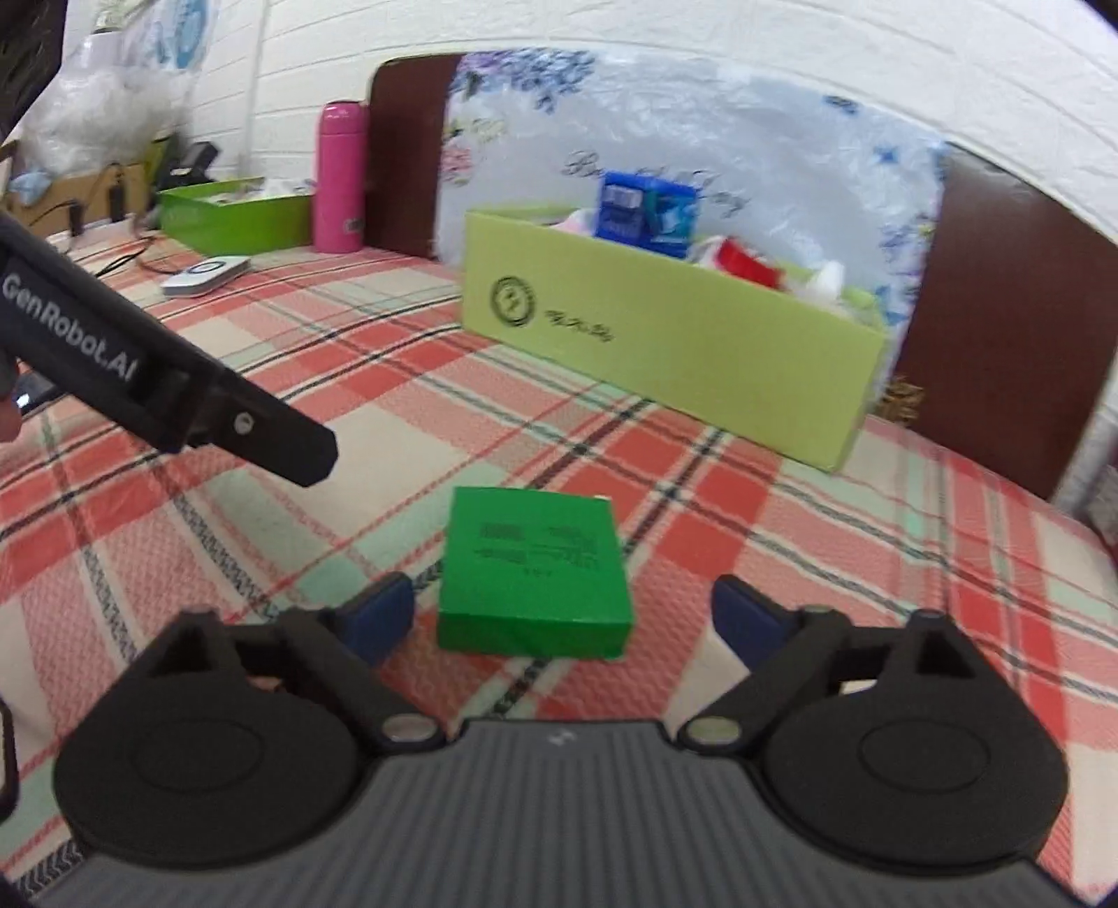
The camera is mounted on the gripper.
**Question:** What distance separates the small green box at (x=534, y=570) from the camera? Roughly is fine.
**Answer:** 0.15 m

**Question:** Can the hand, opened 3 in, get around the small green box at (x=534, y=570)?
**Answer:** yes

